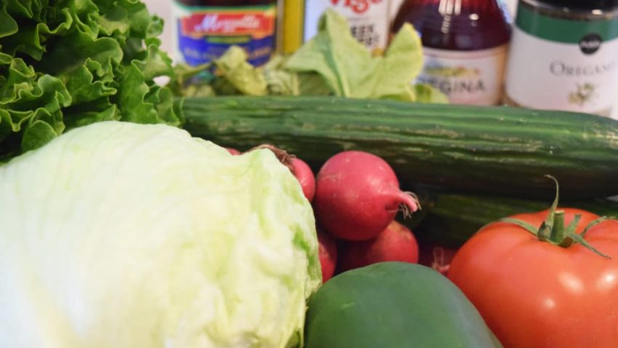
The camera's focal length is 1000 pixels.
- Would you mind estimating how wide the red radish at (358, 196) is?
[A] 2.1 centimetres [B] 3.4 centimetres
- B
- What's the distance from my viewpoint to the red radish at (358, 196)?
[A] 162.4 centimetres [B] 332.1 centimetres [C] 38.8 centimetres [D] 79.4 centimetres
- C
